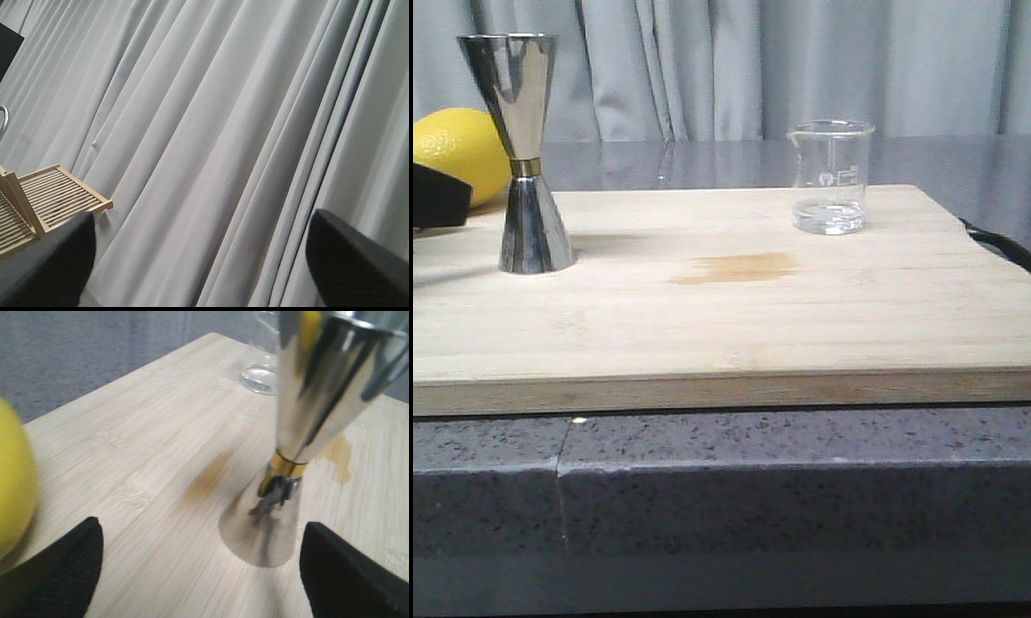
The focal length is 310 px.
- What distance is point (135, 54) from the camera at? No need to be exact.
- 4 feet
- What's the distance from my viewpoint to point (101, 48)? No need to be exact.
- 5 feet
- Which is nearer in depth, point (46, 59) or point (28, 158)?
- point (28, 158)
- Identify the one closer to the camera: point (42, 128) or point (239, 190).
- point (239, 190)
- If you measured straight from point (135, 54) to point (46, 59) with a ruler, what would you get? No need to be exact.
- 3 feet
- Please determine how far apart point (42, 128) and point (239, 190) are. No need to be exact.
- 4 feet
